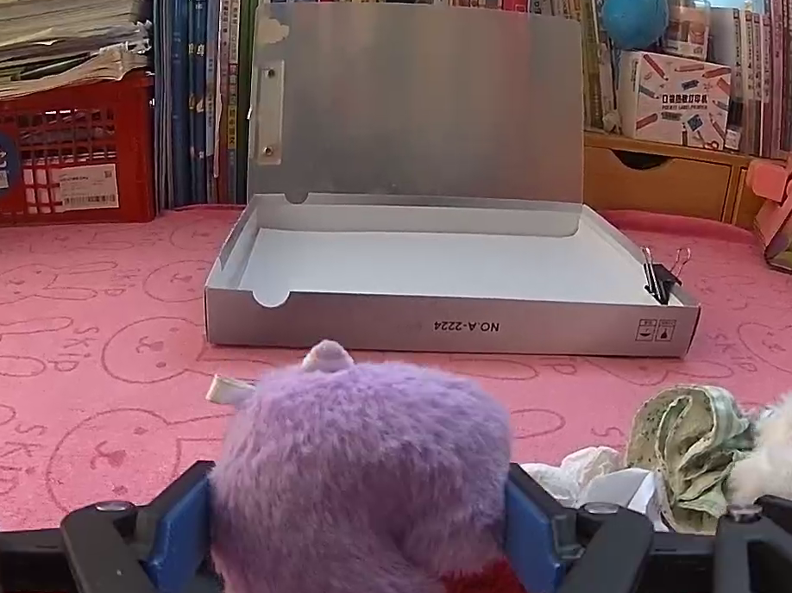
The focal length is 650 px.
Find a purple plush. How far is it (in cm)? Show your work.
Pixel: (356, 482)
Edge pixels: (211, 484), (503, 516)
Size in the image = sqrt((503 - 211)^2 + (516 - 484)^2) = 294 px
Real size: about 6.2 cm
Distance from the camera = focal length * real size / size in the image = 650 * 6.2 / 294 = 13.7 cm
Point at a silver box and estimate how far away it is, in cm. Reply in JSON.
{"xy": [413, 213], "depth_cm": 55.1}
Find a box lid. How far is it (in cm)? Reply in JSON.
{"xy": [370, 100], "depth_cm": 57.1}
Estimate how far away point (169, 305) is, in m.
0.409
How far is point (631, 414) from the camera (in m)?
0.312
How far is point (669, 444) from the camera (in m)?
0.240
